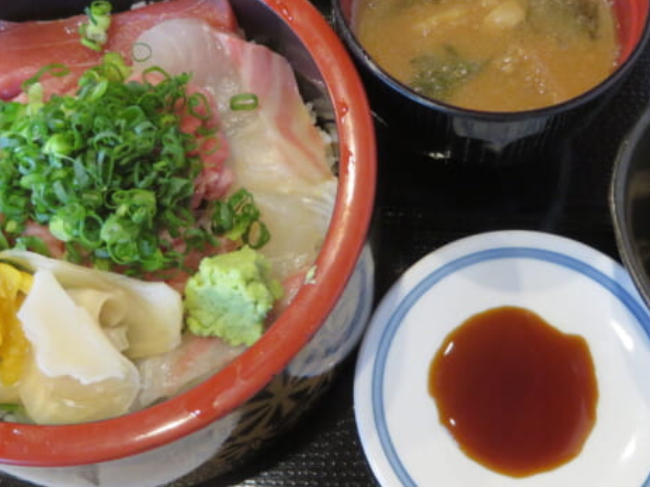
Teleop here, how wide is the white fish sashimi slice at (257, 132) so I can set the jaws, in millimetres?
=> 29
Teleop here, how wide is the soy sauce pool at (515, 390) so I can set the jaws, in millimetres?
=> 50
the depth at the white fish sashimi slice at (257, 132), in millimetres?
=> 296
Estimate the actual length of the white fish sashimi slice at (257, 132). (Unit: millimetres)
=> 82
